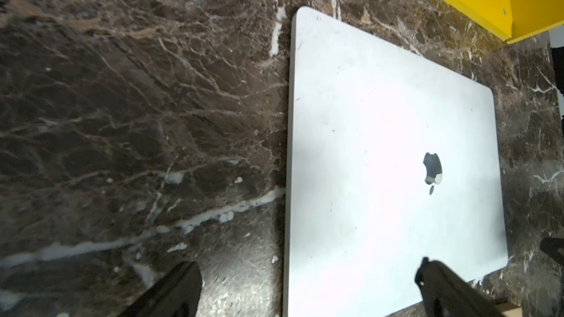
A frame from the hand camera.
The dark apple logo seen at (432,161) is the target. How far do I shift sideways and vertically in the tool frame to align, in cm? It's 11.9 centimeters to the right and 2.9 centimeters down in the gripper's frame.
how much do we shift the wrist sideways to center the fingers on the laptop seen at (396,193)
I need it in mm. From here, 73 millimeters to the right.
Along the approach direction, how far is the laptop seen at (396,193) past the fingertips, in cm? Estimated 9.1 centimeters.
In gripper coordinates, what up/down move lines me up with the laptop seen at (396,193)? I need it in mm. The up/down offset of the laptop seen at (396,193) from the tool axis, in the end effector's frame, is 36 millimeters down.
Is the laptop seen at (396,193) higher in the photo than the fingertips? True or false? True.
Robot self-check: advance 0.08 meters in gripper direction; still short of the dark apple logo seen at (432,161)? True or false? True.
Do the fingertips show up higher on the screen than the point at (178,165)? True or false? False.
